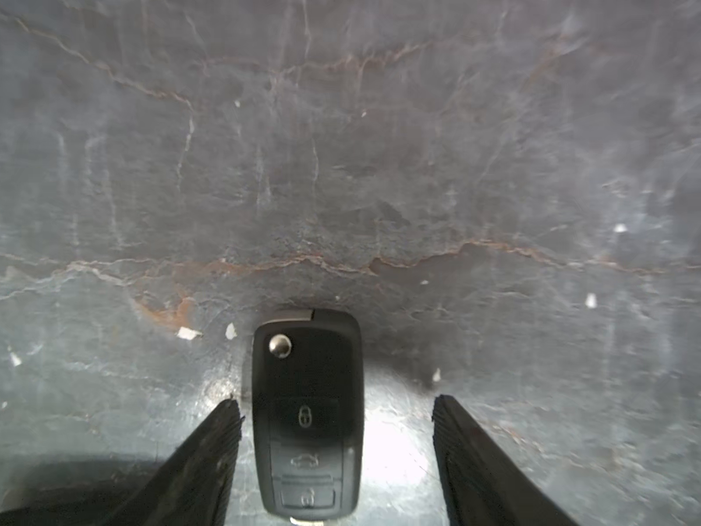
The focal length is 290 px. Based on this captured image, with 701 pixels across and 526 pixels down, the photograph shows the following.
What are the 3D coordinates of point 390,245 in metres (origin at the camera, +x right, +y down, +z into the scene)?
(0.013, -0.006, 0.096)

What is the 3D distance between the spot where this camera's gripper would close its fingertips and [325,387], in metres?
0.017

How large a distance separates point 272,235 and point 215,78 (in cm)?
4.6

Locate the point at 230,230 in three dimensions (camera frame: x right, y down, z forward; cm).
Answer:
(-3.8, -1.0, 9.1)

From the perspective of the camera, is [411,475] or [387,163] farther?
[411,475]

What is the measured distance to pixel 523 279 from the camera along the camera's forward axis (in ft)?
0.331

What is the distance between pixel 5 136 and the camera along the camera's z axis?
8.2 cm

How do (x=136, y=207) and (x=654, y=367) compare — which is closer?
(x=136, y=207)

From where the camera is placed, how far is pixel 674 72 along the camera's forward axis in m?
0.092

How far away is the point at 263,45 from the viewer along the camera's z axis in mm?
83

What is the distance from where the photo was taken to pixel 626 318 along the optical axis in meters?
0.106

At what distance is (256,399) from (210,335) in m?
0.026

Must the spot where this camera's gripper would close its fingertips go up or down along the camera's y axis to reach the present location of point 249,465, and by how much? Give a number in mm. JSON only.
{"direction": "down", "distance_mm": 21}

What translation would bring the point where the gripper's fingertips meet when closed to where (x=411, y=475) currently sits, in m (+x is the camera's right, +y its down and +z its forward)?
(0.027, 0.026, 0.015)

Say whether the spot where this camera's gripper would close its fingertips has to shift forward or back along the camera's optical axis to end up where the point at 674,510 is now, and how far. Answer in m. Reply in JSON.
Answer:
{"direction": "forward", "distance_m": 0.025}

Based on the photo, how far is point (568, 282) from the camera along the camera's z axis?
10.2 cm

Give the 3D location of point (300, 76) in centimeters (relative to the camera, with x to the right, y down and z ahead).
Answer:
(-1.5, -5.2, 8.5)

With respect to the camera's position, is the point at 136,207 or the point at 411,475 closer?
the point at 136,207

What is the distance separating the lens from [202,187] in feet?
0.290

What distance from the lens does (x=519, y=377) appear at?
0.352 feet

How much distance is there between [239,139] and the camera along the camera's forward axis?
0.087m

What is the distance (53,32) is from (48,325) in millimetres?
84

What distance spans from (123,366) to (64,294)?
0.029 meters

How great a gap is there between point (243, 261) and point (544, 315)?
102mm

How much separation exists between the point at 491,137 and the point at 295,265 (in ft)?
0.235
